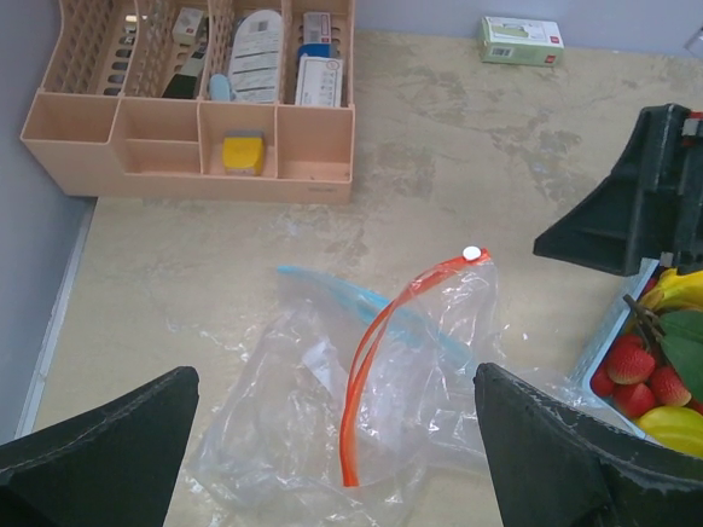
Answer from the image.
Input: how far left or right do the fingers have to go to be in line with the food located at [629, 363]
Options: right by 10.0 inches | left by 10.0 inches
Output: right by 10.0 inches
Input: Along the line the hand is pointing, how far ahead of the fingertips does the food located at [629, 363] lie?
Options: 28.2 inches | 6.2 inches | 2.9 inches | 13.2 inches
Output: 6.2 inches
